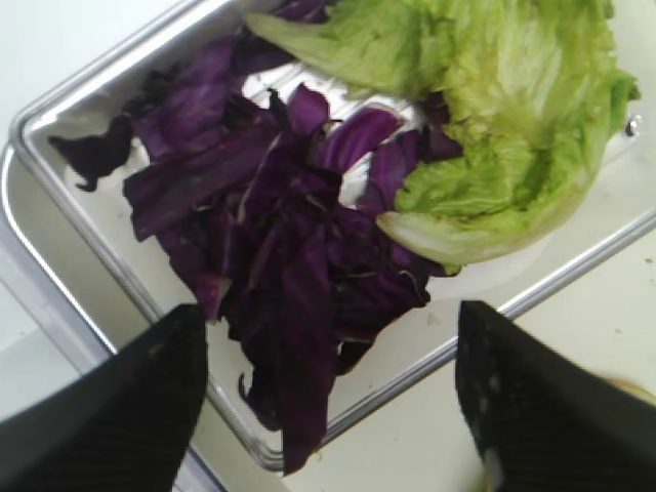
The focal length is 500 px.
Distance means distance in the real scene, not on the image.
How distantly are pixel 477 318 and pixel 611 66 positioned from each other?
0.409 feet

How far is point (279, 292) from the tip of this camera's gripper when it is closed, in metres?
0.06

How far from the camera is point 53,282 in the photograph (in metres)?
0.18

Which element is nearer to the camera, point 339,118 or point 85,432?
point 85,432

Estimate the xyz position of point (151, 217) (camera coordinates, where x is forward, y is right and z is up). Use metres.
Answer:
(0.170, -0.060, 0.001)

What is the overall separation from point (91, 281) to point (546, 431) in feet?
0.55

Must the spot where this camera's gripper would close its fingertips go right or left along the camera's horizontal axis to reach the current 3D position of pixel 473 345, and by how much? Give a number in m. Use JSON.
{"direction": "right", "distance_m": 0.028}

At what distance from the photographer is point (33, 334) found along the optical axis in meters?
0.20

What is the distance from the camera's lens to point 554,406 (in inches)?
2.89

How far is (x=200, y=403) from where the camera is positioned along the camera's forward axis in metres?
0.11

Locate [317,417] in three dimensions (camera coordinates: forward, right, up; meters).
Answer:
(0.159, -0.004, -0.062)

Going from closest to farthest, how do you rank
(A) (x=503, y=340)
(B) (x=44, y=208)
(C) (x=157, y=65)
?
(A) (x=503, y=340)
(C) (x=157, y=65)
(B) (x=44, y=208)

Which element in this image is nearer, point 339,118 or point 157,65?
point 157,65

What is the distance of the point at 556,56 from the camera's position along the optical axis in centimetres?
18.6

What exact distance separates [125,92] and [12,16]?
0.06 meters

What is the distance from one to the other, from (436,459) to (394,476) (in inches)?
0.78

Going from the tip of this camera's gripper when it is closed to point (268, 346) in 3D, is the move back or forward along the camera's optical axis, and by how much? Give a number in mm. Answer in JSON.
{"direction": "forward", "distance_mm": 58}

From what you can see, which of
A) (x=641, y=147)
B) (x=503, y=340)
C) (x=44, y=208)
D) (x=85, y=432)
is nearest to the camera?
(x=85, y=432)

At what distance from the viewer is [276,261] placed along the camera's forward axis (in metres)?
0.18

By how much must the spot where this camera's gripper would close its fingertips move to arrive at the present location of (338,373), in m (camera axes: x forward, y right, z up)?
(0.058, 0.002, -0.026)

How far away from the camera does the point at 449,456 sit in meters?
0.22

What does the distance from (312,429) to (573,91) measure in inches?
5.83

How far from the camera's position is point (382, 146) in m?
0.19

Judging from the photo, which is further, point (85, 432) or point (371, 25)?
point (371, 25)

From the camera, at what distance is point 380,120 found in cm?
18.5

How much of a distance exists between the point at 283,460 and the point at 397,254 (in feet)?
0.26

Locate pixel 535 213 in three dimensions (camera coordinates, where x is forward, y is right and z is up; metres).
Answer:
(0.183, 0.075, 0.003)
